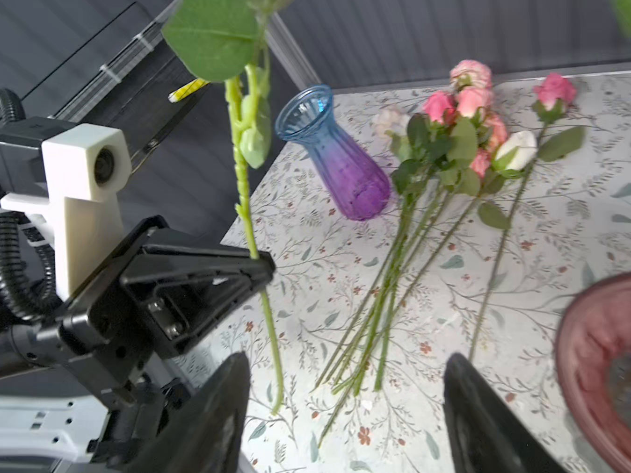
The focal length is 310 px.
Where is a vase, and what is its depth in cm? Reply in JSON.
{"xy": [354, 180], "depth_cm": 51.7}
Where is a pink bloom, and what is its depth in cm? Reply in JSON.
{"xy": [476, 98], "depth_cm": 47.6}
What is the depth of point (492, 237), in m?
0.44
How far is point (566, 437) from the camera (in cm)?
30.0
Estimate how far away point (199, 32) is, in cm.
11.6
